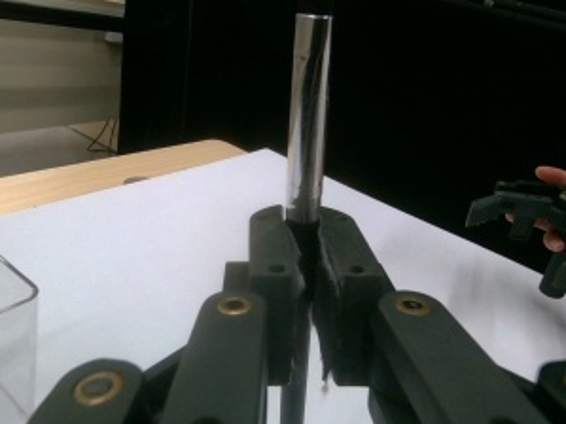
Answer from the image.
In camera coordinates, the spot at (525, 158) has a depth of 103.4 cm.
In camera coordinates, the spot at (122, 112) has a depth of 140.3 cm.
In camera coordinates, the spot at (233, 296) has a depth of 7.3 cm.
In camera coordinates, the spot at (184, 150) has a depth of 65.1 cm.
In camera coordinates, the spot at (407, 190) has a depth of 121.0 cm.
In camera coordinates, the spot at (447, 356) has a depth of 6.0 cm.
